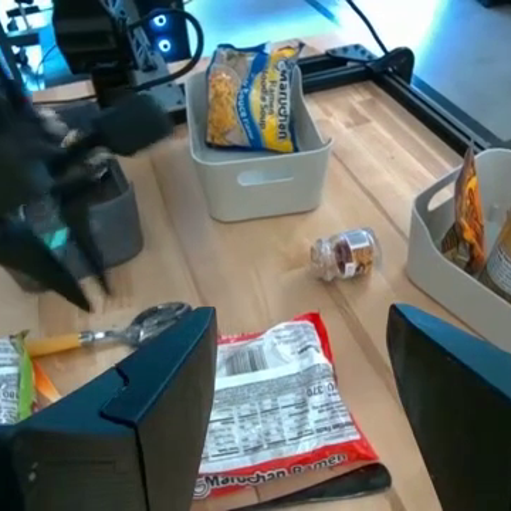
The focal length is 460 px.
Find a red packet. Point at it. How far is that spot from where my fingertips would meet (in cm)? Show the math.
Where the fingertips would meet: at (313, 331), depth ≈ 10.9 cm
Red packet: at (300, 354), depth ≈ 34.0 cm
Forward = object depth - fingertip depth = 34.0 - 10.9 = 23.1 cm
Right of the fingertips ≈ 1.3 cm
Down from the fingertips ≈ 5.6 cm
Distance = √(forward² + right² + down²) = √(23.1² + 1.3² + 5.6²) = 23.8 cm
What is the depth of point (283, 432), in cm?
30.6
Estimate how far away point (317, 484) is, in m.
0.31
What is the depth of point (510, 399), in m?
0.07
